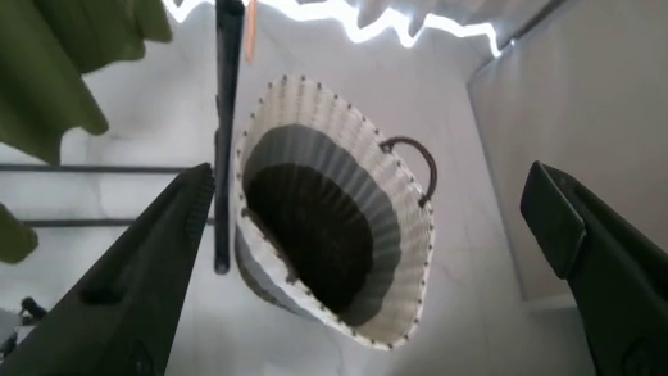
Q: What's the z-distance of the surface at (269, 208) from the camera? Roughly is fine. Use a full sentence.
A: The distance from the camera to the surface at (269, 208) comes out to 1.1 m.
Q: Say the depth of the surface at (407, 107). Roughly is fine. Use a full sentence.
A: The range from the camera to the surface at (407, 107) is 1.4 m.
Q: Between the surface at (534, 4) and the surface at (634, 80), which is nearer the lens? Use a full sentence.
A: Of the surface at (634, 80) and the surface at (534, 4), the camera is closer to the surface at (634, 80).
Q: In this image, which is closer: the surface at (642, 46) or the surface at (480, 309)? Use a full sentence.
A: In the comparison between the surface at (642, 46) and the surface at (480, 309), the closer to the camera is the surface at (642, 46).
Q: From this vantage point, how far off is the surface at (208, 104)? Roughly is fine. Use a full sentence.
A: The surface at (208, 104) has a depth from the camera of 1.2 m.
